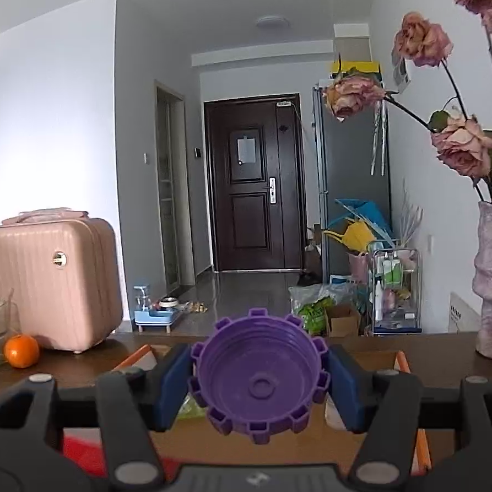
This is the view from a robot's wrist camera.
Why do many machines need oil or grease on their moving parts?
It reduces friction and wear between the parts.
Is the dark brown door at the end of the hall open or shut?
Shut
Tell me how wide the purple ridged cap @ (258, 382) is. Answer in cm.
4.6 centimeters
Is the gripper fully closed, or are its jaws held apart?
The jaws are held apart, with an object between them.
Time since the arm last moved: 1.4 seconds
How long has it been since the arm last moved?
It has been 1.4 seconds since the arm last moved.
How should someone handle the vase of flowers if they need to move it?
Gently, keeping it upright
